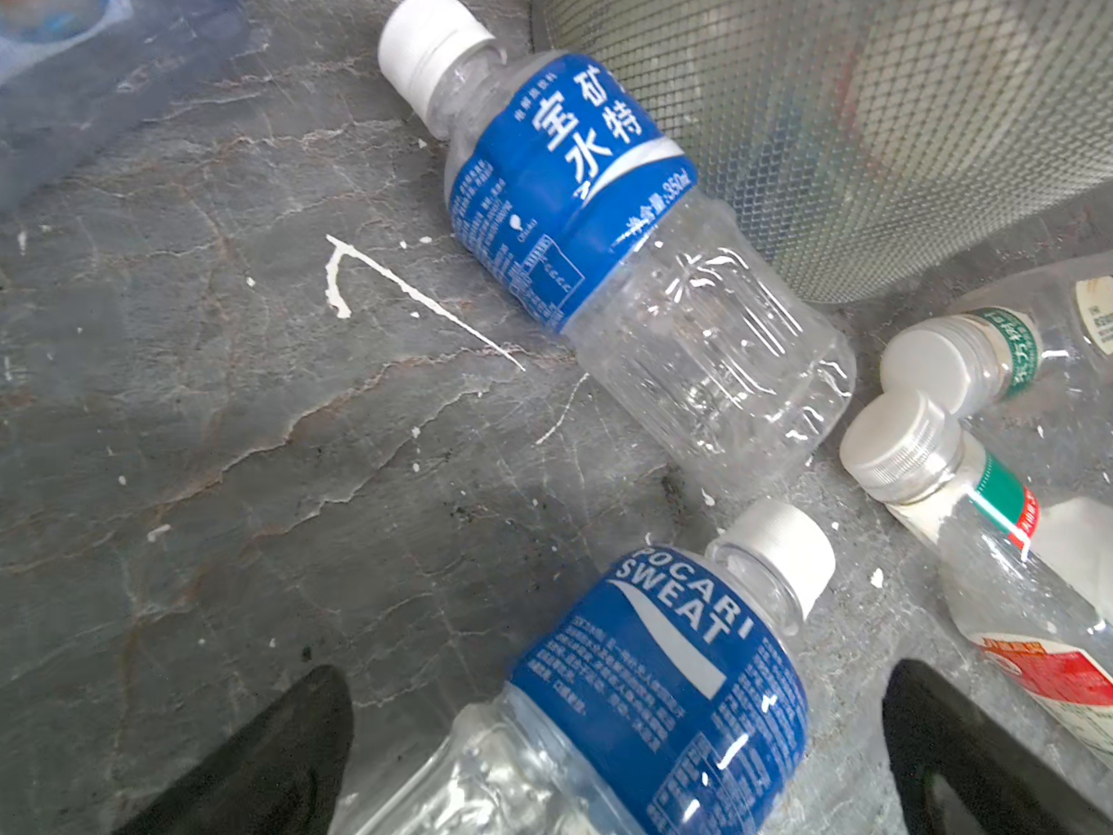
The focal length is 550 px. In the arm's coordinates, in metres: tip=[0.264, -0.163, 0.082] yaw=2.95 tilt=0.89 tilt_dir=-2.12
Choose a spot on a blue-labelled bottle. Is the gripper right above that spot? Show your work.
Blue-labelled bottle: pixel (629, 262)
Going straight down, the gripper lands at: (590, 699)
Error right in the image ≈ 0.011 m
Error up in the image ≈ 0.095 m
Image right, in the arm's axes = (cos(yaw), sin(yaw)) = (cos(2.95), sin(2.95)) = (-0.982, 0.190)
Image up, in the arm's axes = (-sin(yaw), cos(yaw)) = (-0.190, -0.982)
Move = error right × image right + error up × image up = 0.011 × (-0.982, 0.190) + 0.095 × (-0.190, -0.982) = (-0.029, -0.091) m
New position = tip + move = (0.264, -0.163) + (-0.029, -0.091) = (0.235, -0.254) m
Distance to move = √((-0.029)² + (-0.091)²) = 0.096 m
Lined up (within 0.02 m)? 0.096 ≥ 0.02, so no
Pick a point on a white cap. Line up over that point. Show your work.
White cap: pixel (433, 31)
Going straight down, the gripper lands at: (590, 699)
Error right in the image ≈ -0.044 m
Error up in the image ≈ 0.154 m
Image right, in the arm's axes = (cos(yaw), sin(yaw)) = (cos(2.95), sin(2.95)) = (-0.982, 0.190)
Image up, in the arm's axes = (-sin(yaw), cos(yaw)) = (-0.190, -0.982)
Move = error right × image right + error up × image up = -0.044 × (-0.982, 0.190) + 0.154 × (-0.190, -0.982) = (0.014, -0.160) m
New position = tip + move = (0.264, -0.163) + (0.014, -0.160) = (0.278, -0.323) m
Distance to move = √(0.014² + (-0.160)²) = 0.161 m
Lined up to begin with (within 0.02 m)? 0.161 ≥ 0.02, so no
